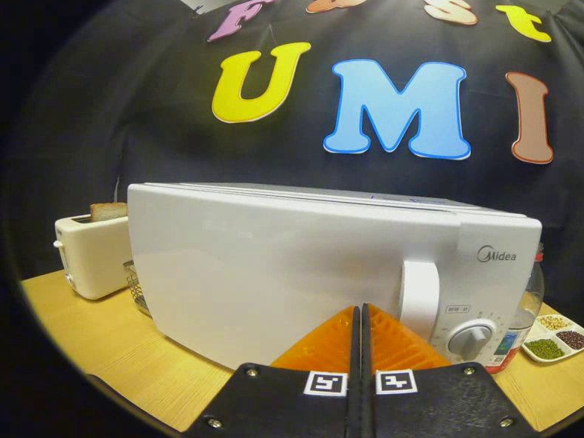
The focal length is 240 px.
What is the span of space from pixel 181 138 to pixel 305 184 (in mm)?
454

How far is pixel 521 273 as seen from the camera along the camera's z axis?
0.108 meters

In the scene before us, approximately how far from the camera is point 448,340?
13.6 cm

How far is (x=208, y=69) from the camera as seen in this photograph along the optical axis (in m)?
0.641

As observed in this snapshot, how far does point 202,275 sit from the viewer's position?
190mm

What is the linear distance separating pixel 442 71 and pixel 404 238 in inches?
21.61

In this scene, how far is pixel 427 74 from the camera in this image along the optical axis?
1.318 ft

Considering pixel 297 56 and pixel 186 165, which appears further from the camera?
pixel 186 165

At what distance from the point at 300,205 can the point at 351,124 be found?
1.395 ft

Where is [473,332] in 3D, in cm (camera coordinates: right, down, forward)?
(12.5, 10.2, 12.5)

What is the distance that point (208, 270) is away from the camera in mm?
186

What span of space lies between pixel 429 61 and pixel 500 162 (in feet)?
1.091

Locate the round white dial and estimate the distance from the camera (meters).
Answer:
(472, 339), 0.124 meters

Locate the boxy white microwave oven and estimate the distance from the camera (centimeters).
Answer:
(325,267), 15.0 centimeters

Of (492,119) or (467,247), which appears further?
(492,119)

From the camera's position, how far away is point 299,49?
527 millimetres

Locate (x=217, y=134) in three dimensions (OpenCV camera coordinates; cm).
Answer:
(-22.4, -26.0, 62.5)

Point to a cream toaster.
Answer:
(91, 254)

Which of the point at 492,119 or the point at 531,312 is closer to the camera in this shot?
the point at 531,312

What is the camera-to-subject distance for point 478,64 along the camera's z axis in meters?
0.345

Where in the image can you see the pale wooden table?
(125, 357)

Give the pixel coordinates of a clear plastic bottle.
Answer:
(527,305)
